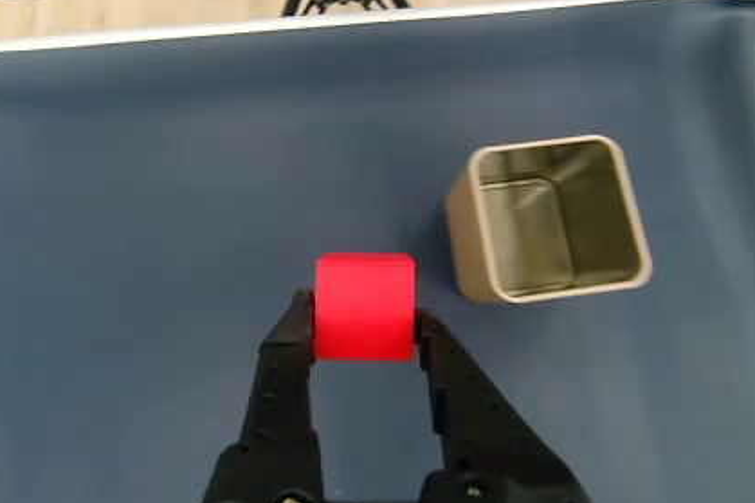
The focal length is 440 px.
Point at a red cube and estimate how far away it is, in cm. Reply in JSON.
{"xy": [363, 307], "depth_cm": 14.0}
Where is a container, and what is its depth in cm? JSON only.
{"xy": [550, 219], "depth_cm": 28.8}
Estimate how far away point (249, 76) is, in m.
0.301
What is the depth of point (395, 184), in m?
0.287
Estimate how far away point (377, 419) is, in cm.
26.6
